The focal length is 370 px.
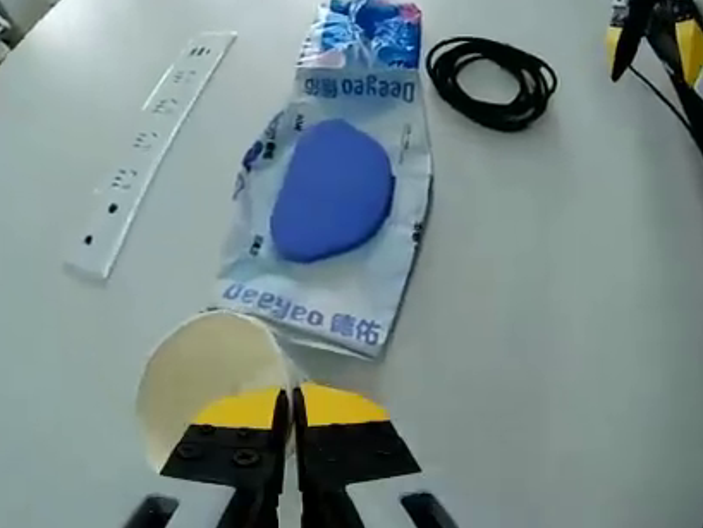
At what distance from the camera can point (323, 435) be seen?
8.6 centimetres

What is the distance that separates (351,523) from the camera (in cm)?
5.5

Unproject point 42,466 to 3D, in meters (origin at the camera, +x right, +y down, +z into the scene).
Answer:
(-0.222, 0.168, 0.168)

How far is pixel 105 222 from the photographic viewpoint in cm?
24.1

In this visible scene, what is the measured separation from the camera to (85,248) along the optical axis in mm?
233

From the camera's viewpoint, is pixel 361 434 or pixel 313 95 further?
pixel 313 95

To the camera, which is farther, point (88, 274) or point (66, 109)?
point (66, 109)

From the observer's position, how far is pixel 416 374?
20.1 centimetres

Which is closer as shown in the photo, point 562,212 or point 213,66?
point 562,212

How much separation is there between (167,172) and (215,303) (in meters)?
0.133

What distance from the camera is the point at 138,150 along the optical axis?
26.6 centimetres

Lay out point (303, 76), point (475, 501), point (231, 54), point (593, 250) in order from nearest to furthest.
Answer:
point (475, 501) < point (593, 250) < point (303, 76) < point (231, 54)

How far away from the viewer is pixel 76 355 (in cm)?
20.3

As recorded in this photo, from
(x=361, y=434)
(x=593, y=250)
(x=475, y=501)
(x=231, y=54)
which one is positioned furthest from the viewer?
(x=231, y=54)

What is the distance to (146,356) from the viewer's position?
0.673ft

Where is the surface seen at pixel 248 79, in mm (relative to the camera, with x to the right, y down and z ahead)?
(-90, -167, 291)

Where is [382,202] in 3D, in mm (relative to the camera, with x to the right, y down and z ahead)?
(20, -39, 227)

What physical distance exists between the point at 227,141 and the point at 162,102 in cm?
10.1

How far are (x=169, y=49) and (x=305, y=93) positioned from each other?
20.8 cm

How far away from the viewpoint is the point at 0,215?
24.9 centimetres

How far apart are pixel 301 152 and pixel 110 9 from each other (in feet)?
1.677

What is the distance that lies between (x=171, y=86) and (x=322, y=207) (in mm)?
219

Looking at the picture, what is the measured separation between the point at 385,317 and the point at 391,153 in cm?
11.6
